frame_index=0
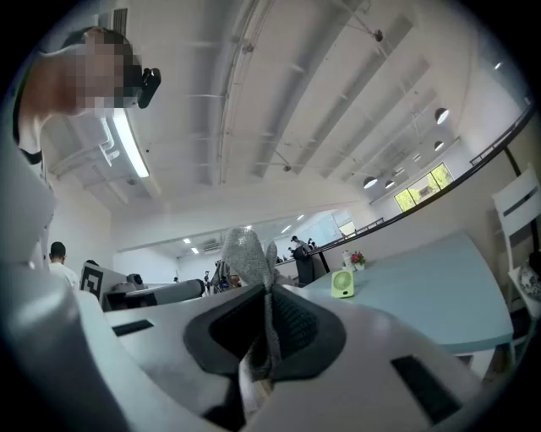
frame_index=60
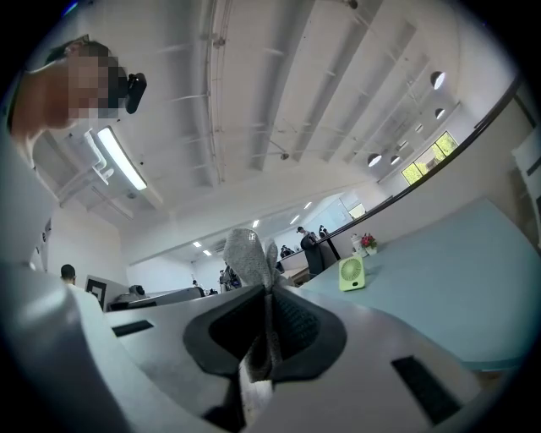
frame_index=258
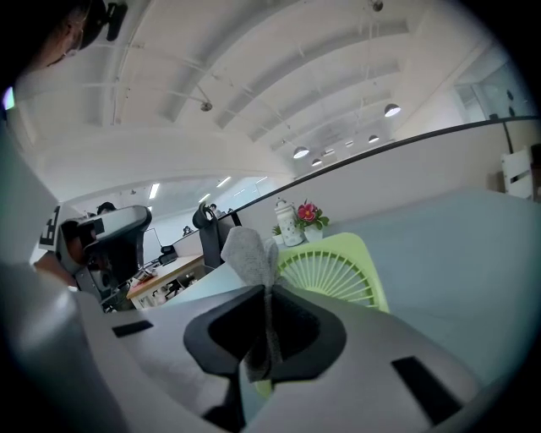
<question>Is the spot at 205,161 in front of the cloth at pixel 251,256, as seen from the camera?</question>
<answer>nope</answer>
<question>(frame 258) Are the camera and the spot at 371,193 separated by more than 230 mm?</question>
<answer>yep</answer>
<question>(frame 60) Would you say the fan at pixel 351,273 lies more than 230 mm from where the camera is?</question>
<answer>yep</answer>
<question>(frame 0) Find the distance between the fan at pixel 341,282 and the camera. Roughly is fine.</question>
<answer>approximately 605 mm</answer>
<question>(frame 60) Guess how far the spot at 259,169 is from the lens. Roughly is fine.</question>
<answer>approximately 3629 mm</answer>
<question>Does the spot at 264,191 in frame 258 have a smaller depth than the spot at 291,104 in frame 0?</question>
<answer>nope</answer>
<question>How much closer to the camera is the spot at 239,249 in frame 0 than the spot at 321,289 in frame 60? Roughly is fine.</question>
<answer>573 mm</answer>
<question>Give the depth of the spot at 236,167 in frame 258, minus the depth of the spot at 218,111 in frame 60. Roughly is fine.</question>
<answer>1873 mm</answer>
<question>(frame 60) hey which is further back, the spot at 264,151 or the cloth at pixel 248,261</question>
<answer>the spot at 264,151</answer>
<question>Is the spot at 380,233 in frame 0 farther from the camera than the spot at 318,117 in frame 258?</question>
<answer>nope</answer>
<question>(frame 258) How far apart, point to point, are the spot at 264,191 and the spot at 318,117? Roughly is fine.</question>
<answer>approximately 3624 mm</answer>
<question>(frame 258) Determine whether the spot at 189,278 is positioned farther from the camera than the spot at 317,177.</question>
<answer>yep</answer>
